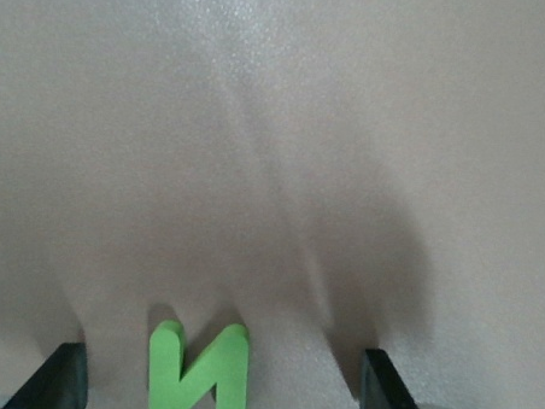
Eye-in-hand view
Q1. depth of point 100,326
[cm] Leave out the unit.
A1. 14.5

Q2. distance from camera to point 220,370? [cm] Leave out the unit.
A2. 14.0

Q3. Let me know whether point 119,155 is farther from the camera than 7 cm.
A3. yes

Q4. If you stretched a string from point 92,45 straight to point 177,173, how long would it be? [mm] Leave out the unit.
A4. 45

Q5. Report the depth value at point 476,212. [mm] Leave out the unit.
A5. 144

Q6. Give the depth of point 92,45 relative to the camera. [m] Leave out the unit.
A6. 0.134

